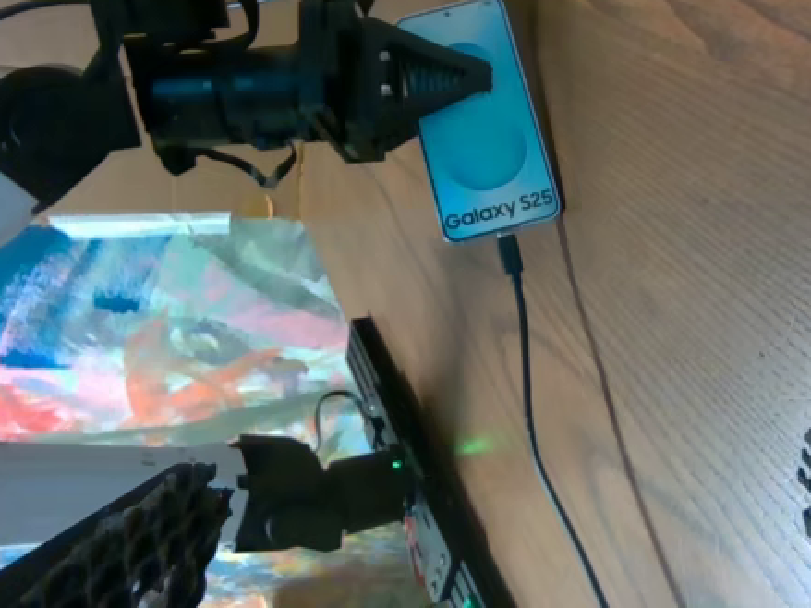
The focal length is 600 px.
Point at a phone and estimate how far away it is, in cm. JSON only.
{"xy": [486, 158], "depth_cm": 34.7}
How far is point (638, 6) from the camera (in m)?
0.28
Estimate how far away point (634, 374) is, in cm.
30.0
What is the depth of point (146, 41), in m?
0.33
